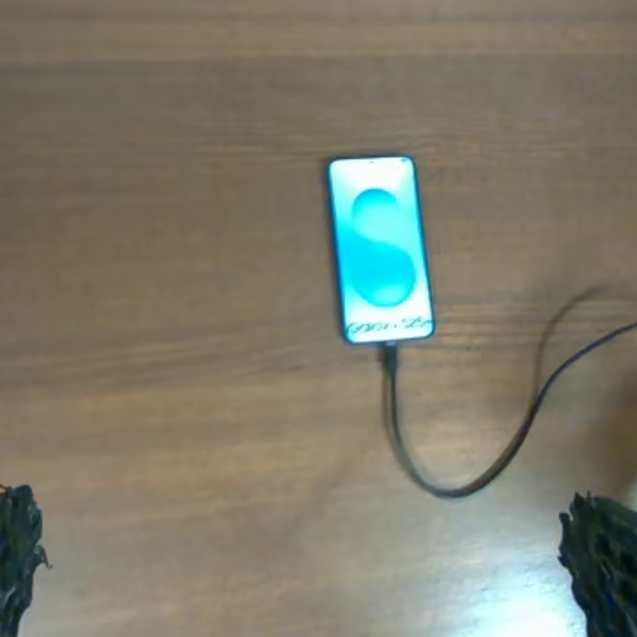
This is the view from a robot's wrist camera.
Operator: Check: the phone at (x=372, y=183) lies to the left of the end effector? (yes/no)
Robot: no
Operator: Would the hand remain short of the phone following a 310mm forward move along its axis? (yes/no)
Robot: yes
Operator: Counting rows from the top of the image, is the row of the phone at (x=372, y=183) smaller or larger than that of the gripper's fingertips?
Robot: smaller
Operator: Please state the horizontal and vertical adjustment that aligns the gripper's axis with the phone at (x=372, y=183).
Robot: right: 50mm, down: 38mm
